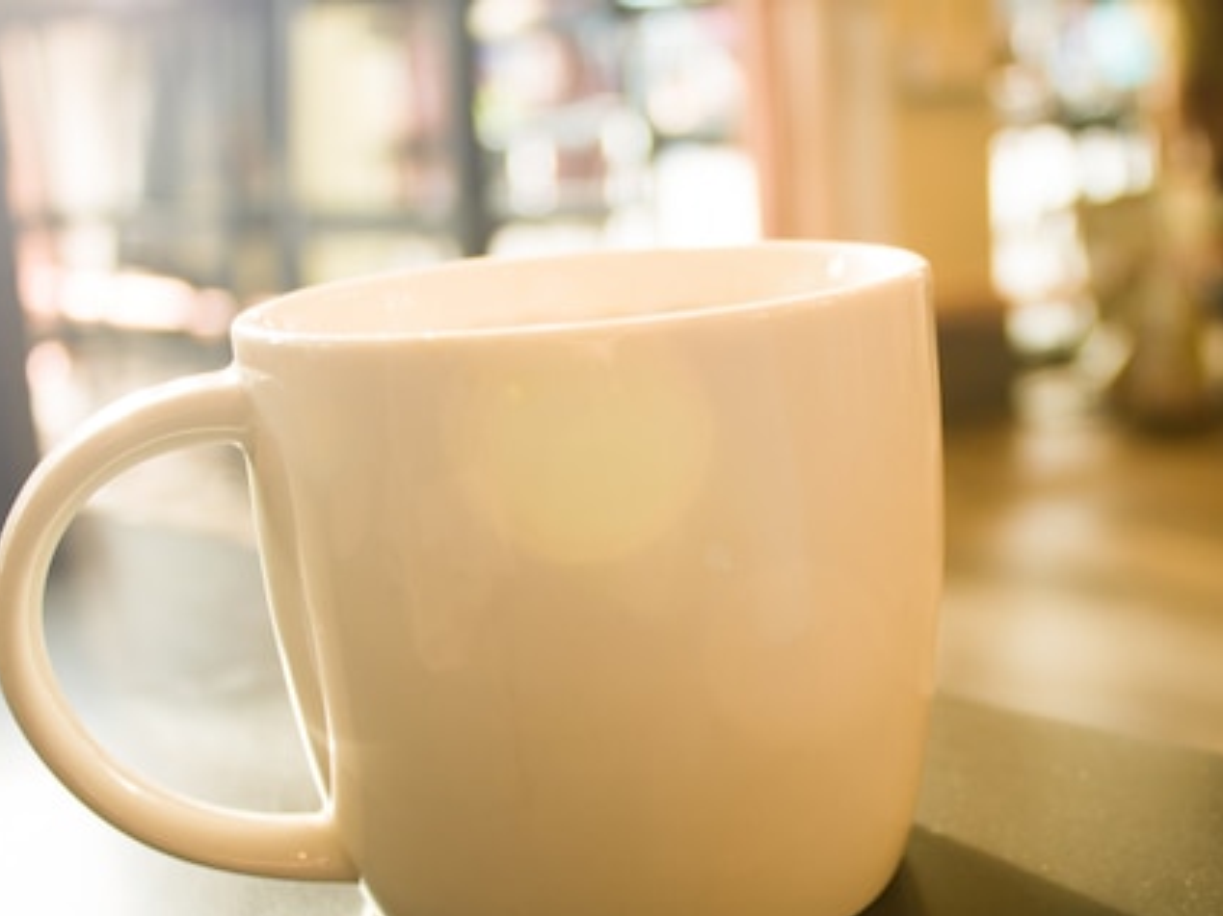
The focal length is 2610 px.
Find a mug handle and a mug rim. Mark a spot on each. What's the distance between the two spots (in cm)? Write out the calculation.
Mug handle: at (39, 680), depth ~ 32.9 cm
Mug rim: at (828, 287), depth ~ 36.2 cm
Offset in the image plane ~ 11.4 cm
Depth offset = 36.2 - 32.9 = 3.3 cm
Total distance = sqrt(offset in the image plane**2 + depth offset**2) = sqrt(11.4**2 + 3.3**2) = 11.9 cm
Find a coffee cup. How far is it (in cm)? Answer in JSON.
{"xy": [562, 596], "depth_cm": 30.7}
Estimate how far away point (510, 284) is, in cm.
38.1
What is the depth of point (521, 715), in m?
0.313
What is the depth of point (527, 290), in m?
0.382
